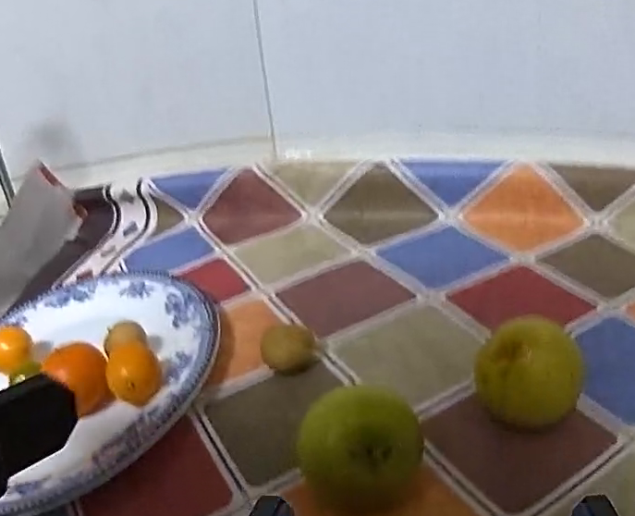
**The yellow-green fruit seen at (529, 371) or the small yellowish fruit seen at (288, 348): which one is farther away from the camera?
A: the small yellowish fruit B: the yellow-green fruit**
A: the small yellowish fruit

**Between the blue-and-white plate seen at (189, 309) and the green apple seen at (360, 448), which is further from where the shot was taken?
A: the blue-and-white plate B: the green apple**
A: the blue-and-white plate

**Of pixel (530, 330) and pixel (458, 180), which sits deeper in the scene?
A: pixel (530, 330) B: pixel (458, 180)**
B: pixel (458, 180)

